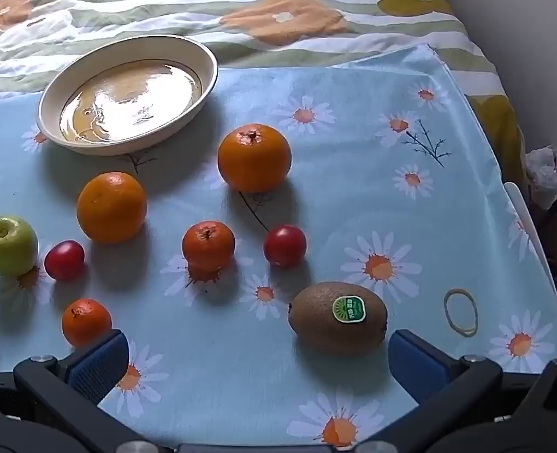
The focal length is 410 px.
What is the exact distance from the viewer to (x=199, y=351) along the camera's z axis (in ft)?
0.896

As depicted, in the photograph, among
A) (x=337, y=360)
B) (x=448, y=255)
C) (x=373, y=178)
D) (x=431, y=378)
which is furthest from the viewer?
(x=373, y=178)

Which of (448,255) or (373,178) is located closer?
(448,255)

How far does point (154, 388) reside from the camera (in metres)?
0.255

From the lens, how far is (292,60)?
30.52 inches

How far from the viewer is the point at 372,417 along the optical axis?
24.4cm

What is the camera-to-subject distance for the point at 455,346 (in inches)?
10.88

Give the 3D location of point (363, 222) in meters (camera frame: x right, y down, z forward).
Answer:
(0.072, -0.004, 0.339)

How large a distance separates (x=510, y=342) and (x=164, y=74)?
17.50 inches

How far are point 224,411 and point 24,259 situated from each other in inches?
7.81

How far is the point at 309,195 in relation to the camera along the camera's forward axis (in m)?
0.354

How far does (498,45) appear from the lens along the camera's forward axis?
0.947m

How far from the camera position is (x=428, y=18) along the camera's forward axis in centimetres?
86.4

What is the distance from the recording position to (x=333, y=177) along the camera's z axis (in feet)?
1.202

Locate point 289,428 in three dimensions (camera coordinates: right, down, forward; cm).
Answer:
(0.8, 13.0, 24.1)

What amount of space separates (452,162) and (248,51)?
55.3 cm

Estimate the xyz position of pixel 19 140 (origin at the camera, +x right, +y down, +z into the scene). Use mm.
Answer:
(-298, -103, 398)

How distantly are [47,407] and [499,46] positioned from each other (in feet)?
4.038

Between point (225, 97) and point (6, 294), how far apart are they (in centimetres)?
29.9

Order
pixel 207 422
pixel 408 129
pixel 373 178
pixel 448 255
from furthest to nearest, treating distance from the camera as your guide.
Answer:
pixel 408 129 > pixel 373 178 > pixel 448 255 > pixel 207 422

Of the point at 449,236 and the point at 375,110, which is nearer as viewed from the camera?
the point at 449,236

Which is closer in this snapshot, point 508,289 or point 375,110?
point 508,289

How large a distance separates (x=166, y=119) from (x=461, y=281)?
0.318m
